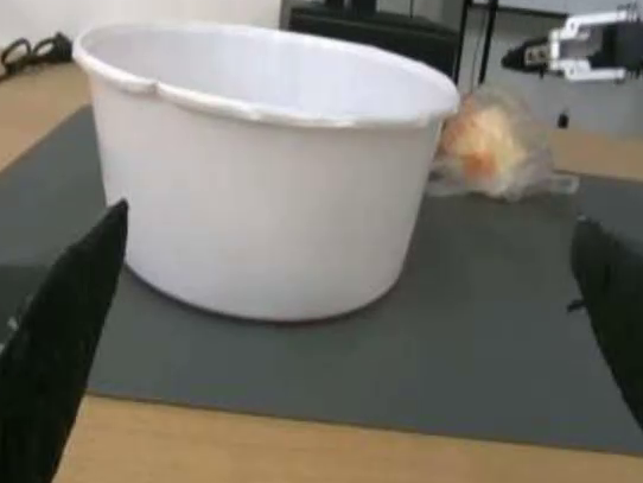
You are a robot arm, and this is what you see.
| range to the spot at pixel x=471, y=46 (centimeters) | 287.2 |
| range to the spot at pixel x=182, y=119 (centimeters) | 25.4 |
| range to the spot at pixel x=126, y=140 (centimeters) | 27.5 |
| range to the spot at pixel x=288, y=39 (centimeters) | 44.9 |
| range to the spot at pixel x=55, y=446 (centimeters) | 9.8 |
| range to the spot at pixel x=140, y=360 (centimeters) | 26.4 |
